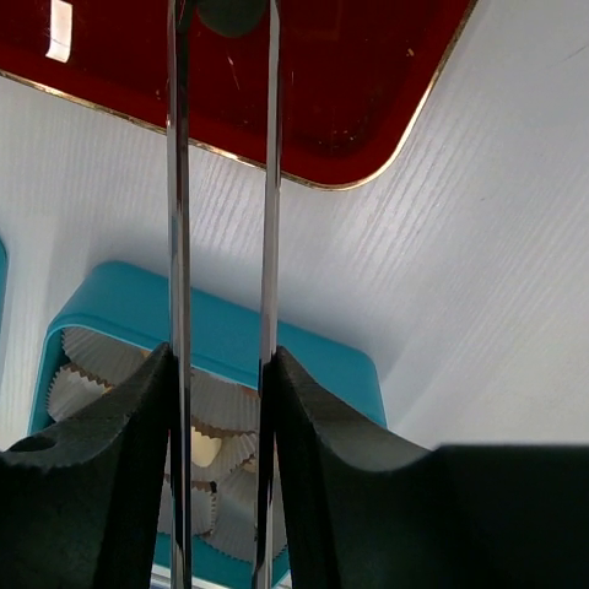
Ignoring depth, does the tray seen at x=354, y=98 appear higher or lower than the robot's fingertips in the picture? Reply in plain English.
The tray seen at x=354, y=98 is higher in the picture.

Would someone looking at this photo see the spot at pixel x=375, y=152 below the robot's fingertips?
No.

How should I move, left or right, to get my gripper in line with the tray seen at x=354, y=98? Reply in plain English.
I'd say right.

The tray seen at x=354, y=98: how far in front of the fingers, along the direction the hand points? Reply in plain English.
Approximately 11.8 cm.

